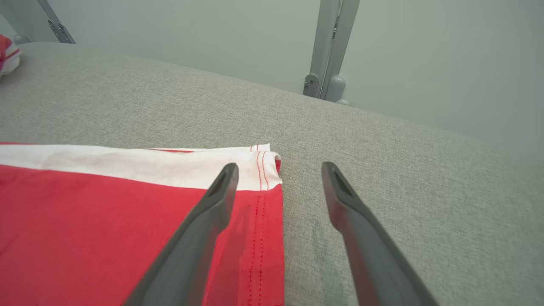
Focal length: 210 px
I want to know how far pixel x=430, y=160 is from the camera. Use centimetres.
Somewhere near 18.8 cm.

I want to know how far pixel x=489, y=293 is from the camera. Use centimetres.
Somewhere near 12.4 cm.

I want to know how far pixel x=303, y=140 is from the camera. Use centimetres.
Somewhere near 20.1 cm.

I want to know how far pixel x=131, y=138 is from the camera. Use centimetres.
Somewhere near 19.5 cm.

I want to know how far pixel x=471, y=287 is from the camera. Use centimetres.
Somewhere near 12.6 cm.

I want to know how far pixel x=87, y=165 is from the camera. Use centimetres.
Somewhere near 16.4 cm.

